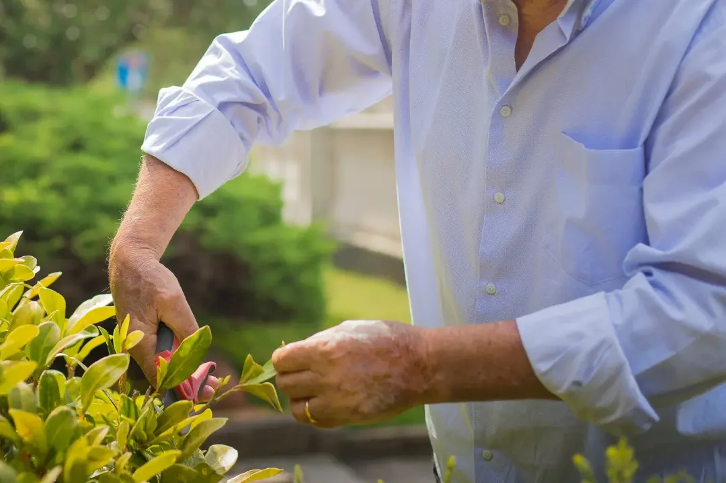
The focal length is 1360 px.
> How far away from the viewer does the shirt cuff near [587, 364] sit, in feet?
3.8
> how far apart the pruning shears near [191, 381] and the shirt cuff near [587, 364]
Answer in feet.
1.2
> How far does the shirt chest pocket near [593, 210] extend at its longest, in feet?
0.4
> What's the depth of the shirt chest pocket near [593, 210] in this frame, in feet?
4.3
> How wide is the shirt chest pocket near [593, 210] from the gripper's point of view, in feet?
0.3
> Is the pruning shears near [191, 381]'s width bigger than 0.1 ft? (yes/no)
Yes.
